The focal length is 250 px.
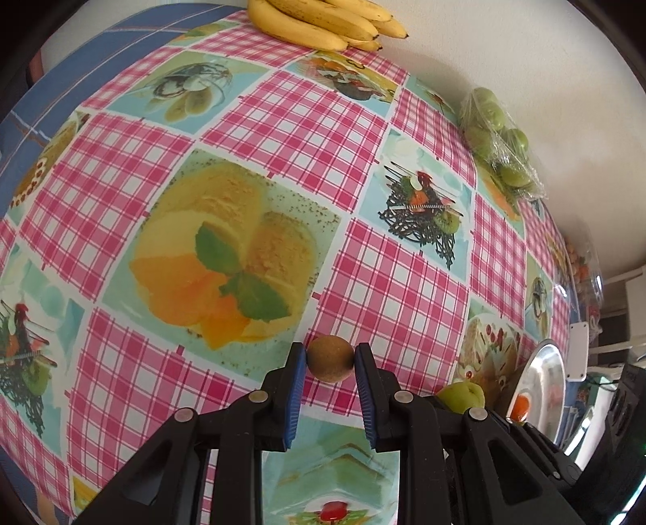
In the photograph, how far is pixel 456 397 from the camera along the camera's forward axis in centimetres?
13.7

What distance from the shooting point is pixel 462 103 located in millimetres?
258

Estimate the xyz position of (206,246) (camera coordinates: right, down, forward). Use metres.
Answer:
(-0.070, -0.022, 0.130)

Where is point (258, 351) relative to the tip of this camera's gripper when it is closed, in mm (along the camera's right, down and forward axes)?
(-38, 2, -1)

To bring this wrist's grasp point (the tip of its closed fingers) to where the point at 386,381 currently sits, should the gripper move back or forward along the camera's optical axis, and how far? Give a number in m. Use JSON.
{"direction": "back", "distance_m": 0.039}

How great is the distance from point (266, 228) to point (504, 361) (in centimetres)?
26.2

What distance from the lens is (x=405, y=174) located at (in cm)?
20.0

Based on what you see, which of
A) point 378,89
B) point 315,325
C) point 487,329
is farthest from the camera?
point 378,89

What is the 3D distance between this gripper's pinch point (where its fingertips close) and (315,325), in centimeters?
1.9

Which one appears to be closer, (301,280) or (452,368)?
(301,280)

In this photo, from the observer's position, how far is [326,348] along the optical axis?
0.404ft

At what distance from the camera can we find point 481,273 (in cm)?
21.4

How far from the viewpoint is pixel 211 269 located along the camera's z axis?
12.9cm

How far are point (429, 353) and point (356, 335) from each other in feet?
0.213

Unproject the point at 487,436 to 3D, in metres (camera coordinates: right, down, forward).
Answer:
(0.050, 0.047, 0.054)

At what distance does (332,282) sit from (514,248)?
265mm

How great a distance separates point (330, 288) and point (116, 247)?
0.453ft

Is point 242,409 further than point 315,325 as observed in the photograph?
No

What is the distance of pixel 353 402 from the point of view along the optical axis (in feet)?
0.468

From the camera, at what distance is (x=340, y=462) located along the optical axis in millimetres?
130

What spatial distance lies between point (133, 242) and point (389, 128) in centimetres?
23.8

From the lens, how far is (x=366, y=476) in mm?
133

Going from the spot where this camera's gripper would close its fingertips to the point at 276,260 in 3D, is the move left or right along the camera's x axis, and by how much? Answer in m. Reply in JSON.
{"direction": "left", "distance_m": 0.030}

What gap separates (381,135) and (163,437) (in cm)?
25.8

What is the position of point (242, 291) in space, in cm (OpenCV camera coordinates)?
(-4.8, 0.4, 13.3)

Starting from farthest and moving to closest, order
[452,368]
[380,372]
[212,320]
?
1. [452,368]
2. [212,320]
3. [380,372]
